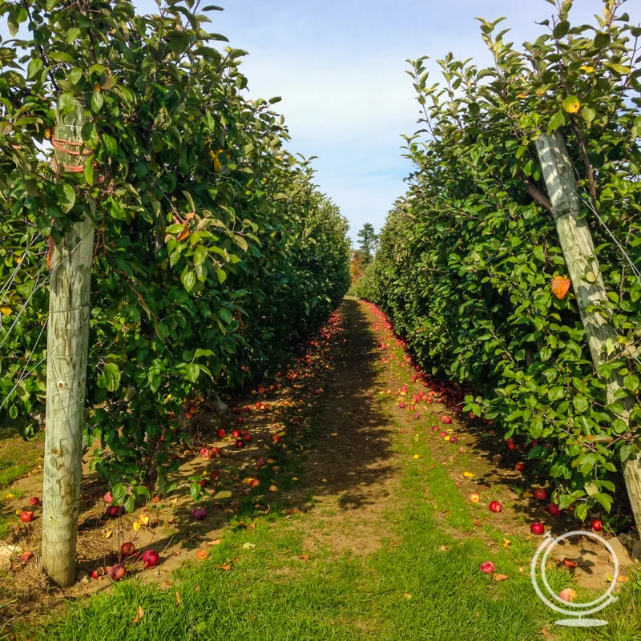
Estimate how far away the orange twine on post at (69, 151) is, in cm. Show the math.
Opposite edges: (54, 154), (90, 154)
Real size ~ 21.1 cm
Apparent size = 90 - 54 = 36 px
Focal length ~ 450 px
Depth = focal length * real size / apparent size = 450 * 21.1 / 36 = 263.8 cm
